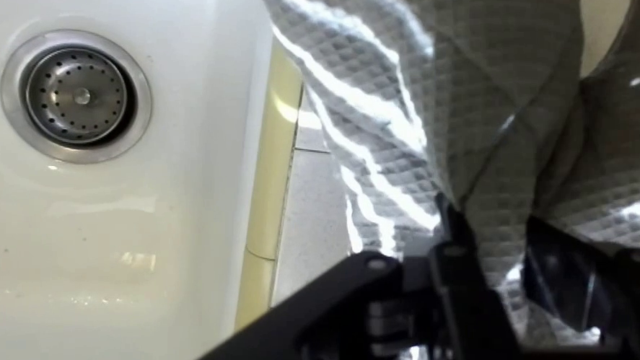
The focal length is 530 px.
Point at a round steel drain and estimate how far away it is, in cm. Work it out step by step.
Position in the image: (75, 93)
Opposite edges: (76, 31), (76, 162)
Apparent size = 162 - 31 = 131 px
Actual size ~ 11.2 cm
Depth = focal length * actual size / apparent size = 530 * 11.2 / 131 = 45.3 cm
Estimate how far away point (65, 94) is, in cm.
44.7
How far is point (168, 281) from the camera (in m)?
0.504
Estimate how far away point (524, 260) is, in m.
0.147
